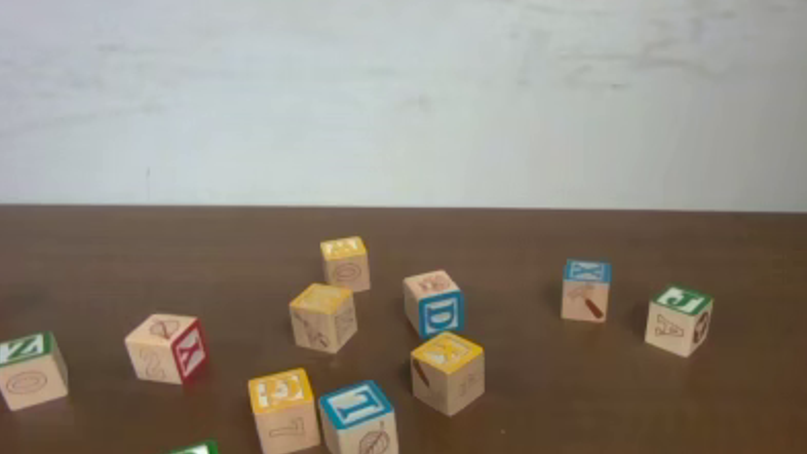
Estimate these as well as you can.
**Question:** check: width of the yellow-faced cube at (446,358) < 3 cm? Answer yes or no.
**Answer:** no

